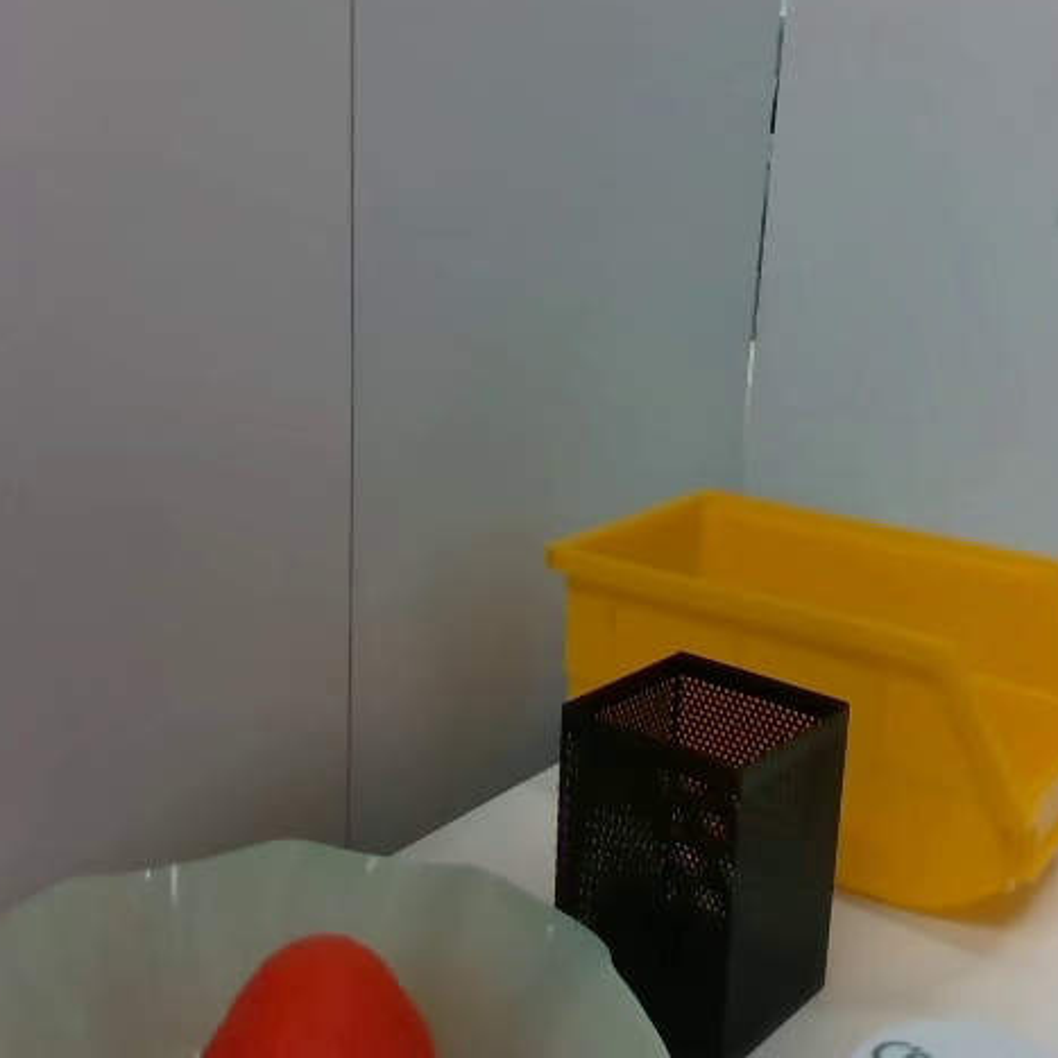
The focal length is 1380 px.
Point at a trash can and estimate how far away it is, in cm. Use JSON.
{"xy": [868, 671], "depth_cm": 51.7}
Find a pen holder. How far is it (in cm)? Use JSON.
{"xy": [696, 868], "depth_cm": 42.8}
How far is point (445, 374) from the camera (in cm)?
61.6
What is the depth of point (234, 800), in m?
0.555
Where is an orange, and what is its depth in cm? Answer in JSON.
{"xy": [325, 1007], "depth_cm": 36.4}
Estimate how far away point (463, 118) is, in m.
0.593
